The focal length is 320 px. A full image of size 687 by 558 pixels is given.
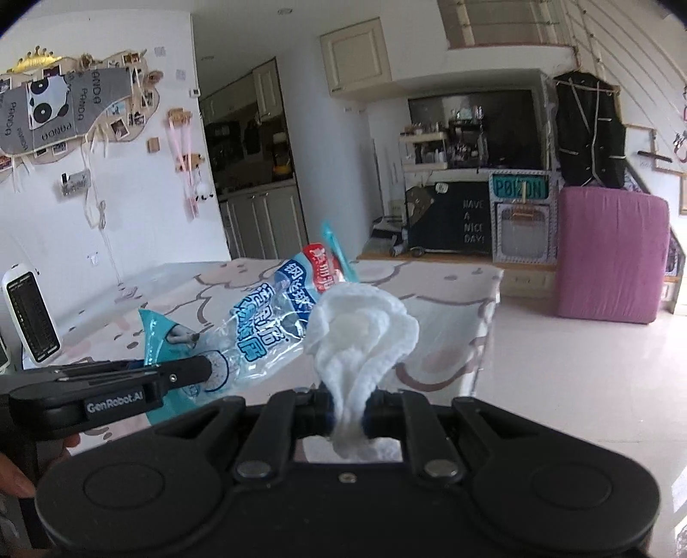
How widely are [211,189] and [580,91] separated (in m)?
2.030

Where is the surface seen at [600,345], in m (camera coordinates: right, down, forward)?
(1.332, 0.250, 1.314)

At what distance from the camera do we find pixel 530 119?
5.677ft

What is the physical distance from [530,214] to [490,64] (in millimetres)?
941

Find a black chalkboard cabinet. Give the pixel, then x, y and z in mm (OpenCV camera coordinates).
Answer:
(450, 223), at (670, -503, 2051)

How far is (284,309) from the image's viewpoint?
0.259m

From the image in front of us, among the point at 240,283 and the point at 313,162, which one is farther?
the point at 313,162

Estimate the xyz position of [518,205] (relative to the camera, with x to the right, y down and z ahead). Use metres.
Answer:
(1.004, -0.558, 1.676)

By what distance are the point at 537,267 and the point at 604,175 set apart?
2.433ft

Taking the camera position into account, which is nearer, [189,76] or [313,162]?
[189,76]

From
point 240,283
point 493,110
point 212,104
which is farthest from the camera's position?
point 212,104

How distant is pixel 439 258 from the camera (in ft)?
7.046

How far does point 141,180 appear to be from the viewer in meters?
1.037

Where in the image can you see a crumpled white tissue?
(364, 331)

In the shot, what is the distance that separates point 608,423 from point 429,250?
5.376 ft

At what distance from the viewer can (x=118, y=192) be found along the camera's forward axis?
956 mm

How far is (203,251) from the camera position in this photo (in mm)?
1365

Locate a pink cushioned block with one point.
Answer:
(609, 253)

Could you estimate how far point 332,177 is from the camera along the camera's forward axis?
2.266 meters

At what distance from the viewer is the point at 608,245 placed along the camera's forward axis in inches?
51.59
